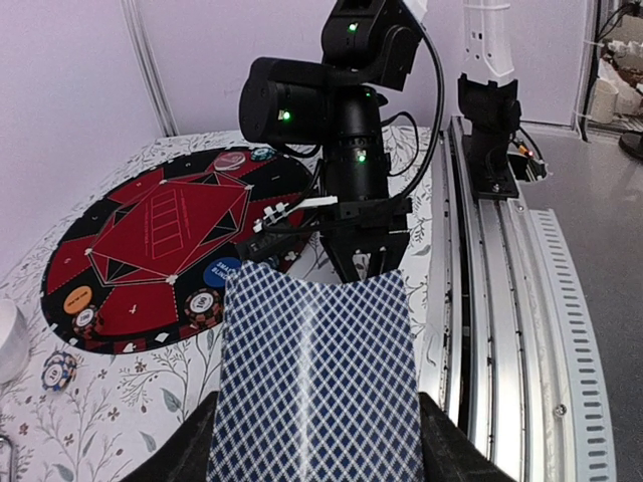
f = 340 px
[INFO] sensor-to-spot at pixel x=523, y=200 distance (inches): 16.5
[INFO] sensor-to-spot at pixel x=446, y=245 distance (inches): 15.4
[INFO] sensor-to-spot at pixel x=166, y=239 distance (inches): 18.1
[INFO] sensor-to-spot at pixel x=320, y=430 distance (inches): 3.1
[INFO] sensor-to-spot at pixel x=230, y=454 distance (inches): 2.8
